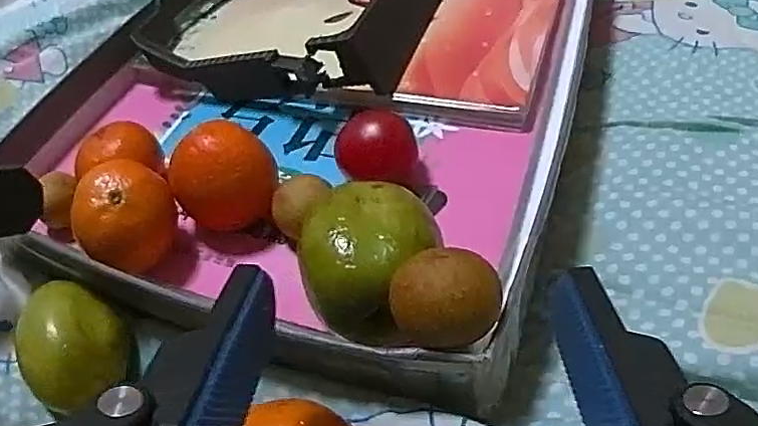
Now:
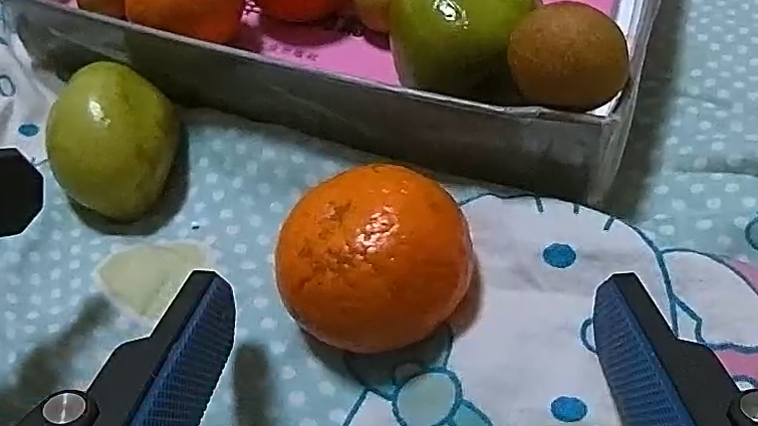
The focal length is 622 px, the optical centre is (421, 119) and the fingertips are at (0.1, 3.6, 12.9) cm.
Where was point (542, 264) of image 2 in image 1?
out of view
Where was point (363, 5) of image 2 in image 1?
[281, 222]
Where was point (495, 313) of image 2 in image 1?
out of view
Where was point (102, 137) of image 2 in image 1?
[61, 358]
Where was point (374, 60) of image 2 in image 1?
[293, 275]
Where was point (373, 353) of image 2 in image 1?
out of view
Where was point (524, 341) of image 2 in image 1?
out of view
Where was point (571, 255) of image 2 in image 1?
out of view
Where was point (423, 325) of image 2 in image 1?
out of view
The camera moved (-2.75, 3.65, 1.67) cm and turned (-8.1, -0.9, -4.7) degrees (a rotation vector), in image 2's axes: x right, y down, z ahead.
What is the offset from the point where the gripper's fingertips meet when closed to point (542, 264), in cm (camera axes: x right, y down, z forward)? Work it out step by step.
Same point in image 1: out of view, so can't triangulate
Estimated depth ≈ 12.9 cm
Right of the camera = (x - centre x) * depth / focal length = (542 - 421) * 12.9 / 622 = 2.5 cm
Down from the camera = (y - centre y) * depth / focal length = (264 - 119) * 12.9 / 622 = 3.0 cm
From the fingertips = (right, down, depth) - fingertips = (2.5, 3.0, 12.9) - (0.1, 3.6, 12.9) = (2.4, -0.6, 0.0) cm
Between the fingers? maybe
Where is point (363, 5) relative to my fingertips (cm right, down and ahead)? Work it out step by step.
Same point in image 1: (281, 222)
Lens distortion: small
With the camera's turn undone = (281, 222) rotated by (8.1, 0.9, 4.7) degrees = (289, 122)
Parallax in y = 122 - 5 = 117 px
Pixels from centre = 122 - 119 = 3 px
Depth = (focal length * move down - pixels from centre * move ahead) / parallax = (622 * 3.65 - 3 * 1.67) / 117 = (2270.3 - 5.01) / 117 = 2265.29 / 117 = 19.4 cm
Right of the camera = (x - centre x) * depth / focal length = (363 - 421) * 19.4 / 622 = -1.8 cm
Down from the camera = (y - centre y) * depth / focal length = (5 - 119) * 19.4 / 622 = -3.6 cm
From the fingertips = (right, down, depth) - fingertips = (-1.8, -3.6, 19.4) - (0.1, 3.6, 12.9) = (-1.9, -7.2, 6.5) cm
Between the fingers? no
